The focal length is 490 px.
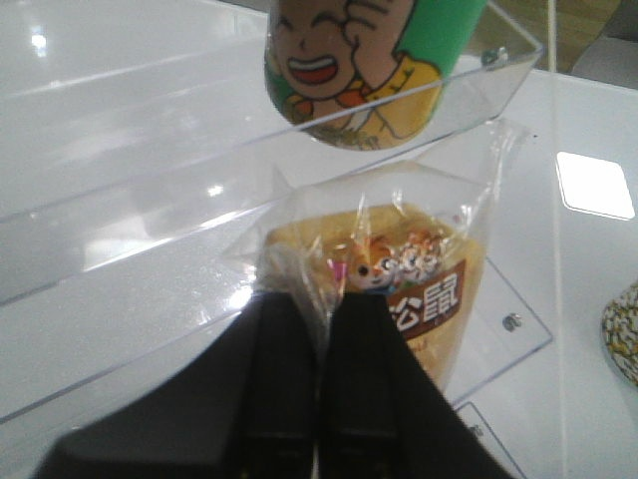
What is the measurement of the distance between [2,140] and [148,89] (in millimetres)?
124

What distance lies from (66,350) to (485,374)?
0.277 metres

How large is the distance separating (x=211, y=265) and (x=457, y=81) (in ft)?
0.788

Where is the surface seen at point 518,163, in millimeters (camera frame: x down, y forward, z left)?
(-52, 475, -192)

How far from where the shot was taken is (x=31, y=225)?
11.1 cm

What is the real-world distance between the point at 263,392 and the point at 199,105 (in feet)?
1.318

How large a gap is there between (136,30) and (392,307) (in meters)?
0.462

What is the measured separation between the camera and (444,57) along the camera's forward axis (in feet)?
0.491

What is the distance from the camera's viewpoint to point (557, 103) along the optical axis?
53.9 centimetres

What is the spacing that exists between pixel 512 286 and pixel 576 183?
5.96 inches

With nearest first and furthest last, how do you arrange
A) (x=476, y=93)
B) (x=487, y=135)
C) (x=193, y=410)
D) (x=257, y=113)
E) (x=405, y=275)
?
(x=193, y=410) < (x=405, y=275) < (x=476, y=93) < (x=257, y=113) < (x=487, y=135)

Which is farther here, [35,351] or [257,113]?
[257,113]

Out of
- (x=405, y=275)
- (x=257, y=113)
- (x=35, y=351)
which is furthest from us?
(x=257, y=113)

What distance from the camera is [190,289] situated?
34.3 centimetres

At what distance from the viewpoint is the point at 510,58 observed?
0.184m

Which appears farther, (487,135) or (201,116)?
(487,135)

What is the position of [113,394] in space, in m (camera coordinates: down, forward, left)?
(0.107, 0.296, 0.124)

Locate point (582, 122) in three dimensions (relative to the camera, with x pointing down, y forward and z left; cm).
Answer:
(-10.2, 52.8, -28.1)

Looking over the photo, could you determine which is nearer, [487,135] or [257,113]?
[257,113]

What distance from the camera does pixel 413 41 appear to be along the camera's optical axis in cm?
13.9

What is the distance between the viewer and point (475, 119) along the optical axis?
0.197m

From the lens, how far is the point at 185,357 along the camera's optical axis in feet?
1.035

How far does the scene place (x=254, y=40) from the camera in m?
0.512
